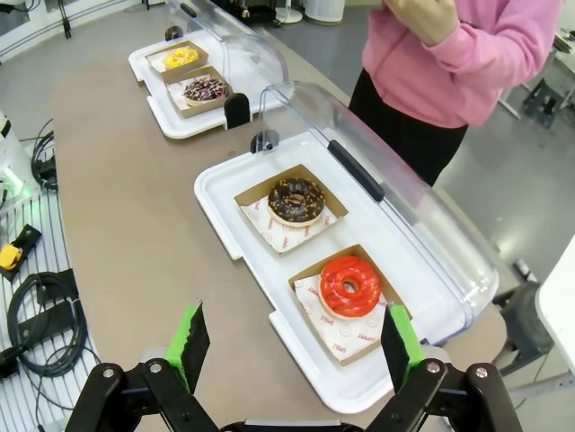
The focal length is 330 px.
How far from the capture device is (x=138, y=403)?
0.089m

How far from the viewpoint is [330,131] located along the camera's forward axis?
15.55 inches

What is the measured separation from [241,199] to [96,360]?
428 mm

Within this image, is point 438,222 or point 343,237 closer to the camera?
point 438,222

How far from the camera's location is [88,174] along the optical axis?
57.1 cm

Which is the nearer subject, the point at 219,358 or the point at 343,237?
the point at 219,358

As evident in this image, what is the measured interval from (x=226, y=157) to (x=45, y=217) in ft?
1.717

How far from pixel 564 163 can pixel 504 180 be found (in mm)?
1126

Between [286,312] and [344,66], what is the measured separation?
2.544 meters

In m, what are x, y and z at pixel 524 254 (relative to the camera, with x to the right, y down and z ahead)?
(1.508, 0.201, 1.685)

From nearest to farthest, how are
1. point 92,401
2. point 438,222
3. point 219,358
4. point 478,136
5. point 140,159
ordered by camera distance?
point 92,401 < point 438,222 < point 219,358 < point 140,159 < point 478,136

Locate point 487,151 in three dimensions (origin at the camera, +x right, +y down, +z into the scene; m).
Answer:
(1.543, -0.550, 2.150)

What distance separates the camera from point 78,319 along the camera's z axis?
543mm

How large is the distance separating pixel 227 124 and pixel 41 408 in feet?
2.335

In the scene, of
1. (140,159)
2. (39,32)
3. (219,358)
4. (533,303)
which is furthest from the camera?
(39,32)

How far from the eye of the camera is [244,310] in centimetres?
46.0

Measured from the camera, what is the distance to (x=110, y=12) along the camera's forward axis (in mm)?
2830

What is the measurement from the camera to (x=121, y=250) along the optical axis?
1.612 feet

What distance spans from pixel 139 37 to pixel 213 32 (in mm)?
2599

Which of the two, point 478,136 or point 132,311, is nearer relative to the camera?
point 132,311

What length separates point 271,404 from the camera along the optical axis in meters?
0.390

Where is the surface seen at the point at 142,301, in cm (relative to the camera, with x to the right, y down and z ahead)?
(-22.2, 11.9, 45.1)

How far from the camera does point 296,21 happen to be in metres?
2.873
